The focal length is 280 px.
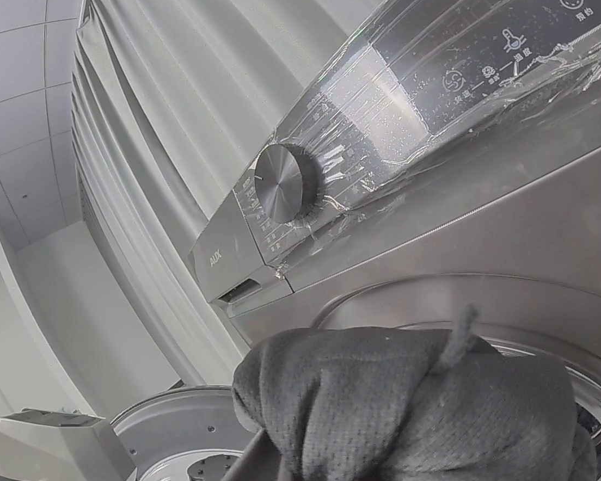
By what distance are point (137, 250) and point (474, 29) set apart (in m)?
1.967

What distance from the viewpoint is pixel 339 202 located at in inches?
7.36

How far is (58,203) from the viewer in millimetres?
3018

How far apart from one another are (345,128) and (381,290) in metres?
0.126

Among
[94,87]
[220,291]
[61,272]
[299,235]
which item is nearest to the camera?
[299,235]

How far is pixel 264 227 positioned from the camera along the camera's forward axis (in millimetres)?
258

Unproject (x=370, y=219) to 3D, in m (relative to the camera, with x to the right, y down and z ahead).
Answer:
(0.047, -0.014, 0.184)

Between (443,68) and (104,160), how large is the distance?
1.958m

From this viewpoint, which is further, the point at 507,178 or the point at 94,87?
the point at 94,87

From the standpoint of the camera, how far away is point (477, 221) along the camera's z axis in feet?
0.460

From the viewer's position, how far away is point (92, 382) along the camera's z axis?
8.854ft

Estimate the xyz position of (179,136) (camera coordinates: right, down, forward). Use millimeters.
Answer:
(-525, -454, 1146)

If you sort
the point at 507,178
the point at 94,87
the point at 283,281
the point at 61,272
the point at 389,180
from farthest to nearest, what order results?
the point at 61,272 > the point at 94,87 > the point at 283,281 > the point at 389,180 > the point at 507,178

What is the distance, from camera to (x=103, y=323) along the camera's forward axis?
10.161ft

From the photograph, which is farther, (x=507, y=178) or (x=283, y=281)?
(x=283, y=281)

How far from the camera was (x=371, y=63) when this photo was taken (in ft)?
0.471

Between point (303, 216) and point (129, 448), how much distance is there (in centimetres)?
40.9

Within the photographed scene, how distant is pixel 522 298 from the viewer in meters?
0.145

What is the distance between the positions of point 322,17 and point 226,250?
707 mm

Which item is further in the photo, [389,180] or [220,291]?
[220,291]

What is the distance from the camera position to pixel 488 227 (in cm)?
13.8

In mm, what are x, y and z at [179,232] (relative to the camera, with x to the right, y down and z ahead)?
(-595, -42, 1332)

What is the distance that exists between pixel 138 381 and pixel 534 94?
13.241 ft
